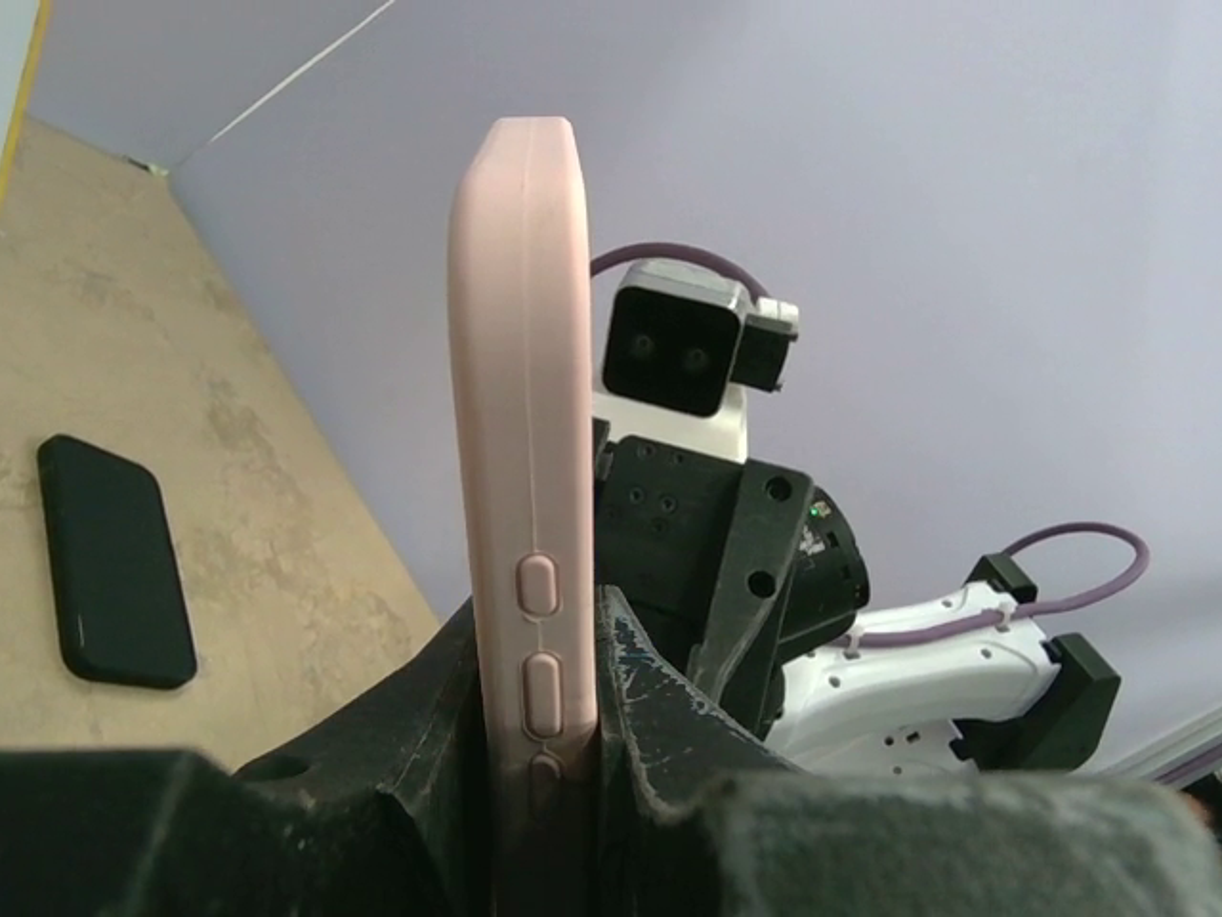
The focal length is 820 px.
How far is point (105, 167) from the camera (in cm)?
72.2
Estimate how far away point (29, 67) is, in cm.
45.4
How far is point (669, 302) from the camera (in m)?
0.26
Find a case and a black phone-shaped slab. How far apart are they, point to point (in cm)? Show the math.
Case: pixel (526, 383), depth: about 7.1 cm
Black phone-shaped slab: pixel (117, 558), depth: about 44.2 cm
Difference in the image plane: about 25.9 cm
Depth difference = 44.2 - 7.1 = 37.1 cm
Distance = sqrt(difference in the image plane^2 + depth difference^2) = sqrt(25.9^2 + 37.1^2) = 45.2 cm
